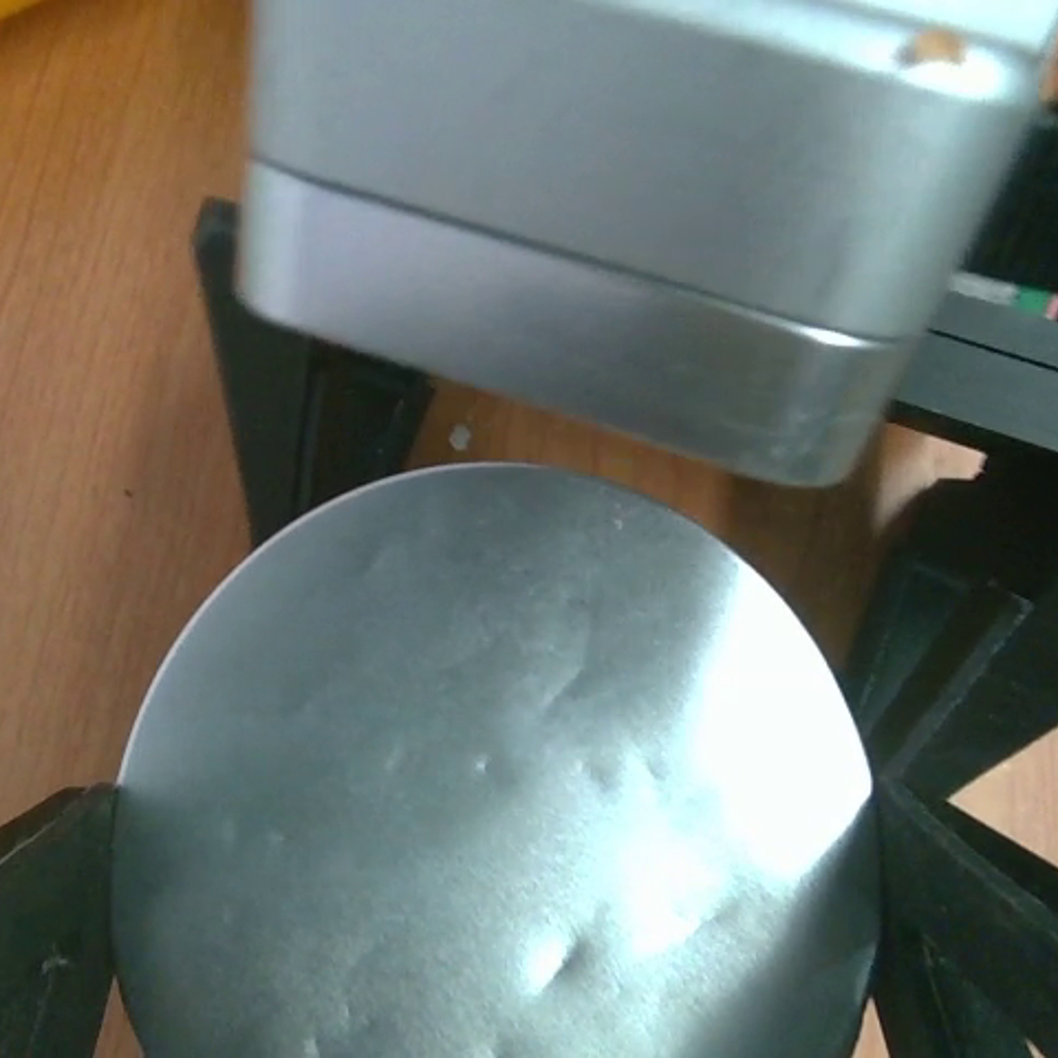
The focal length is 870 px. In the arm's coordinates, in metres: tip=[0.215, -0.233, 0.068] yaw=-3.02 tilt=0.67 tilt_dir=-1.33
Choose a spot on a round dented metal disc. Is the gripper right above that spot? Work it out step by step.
Round dented metal disc: pixel (494, 776)
Where the gripper would land: (489, 844)
Gap right in the picture ≈ 0.001 m
Gap up in the picture ≈ 0.007 m
Picture right, in the arm's axes = (cos(yaw), sin(yaw)) = (cos(-3.02), sin(-3.02)) = (-0.993, -0.121)
Picture up, in the arm's axes = (-sin(yaw), cos(yaw)) = (0.121, -0.993)
Move = gap right × picture right + gap up × picture up = 0.001 × (-0.993, -0.121) + 0.007 × (0.121, -0.993) = (0.000, -0.007) m
Target = tip + move = (0.215, -0.233) + (0.000, -0.007) = (0.215, -0.240) m
Distance to move = √(0.000² + (-0.007)²) = 0.007 m
Lined up (within 0.02 m)? 0.007 < 0.02, so yes
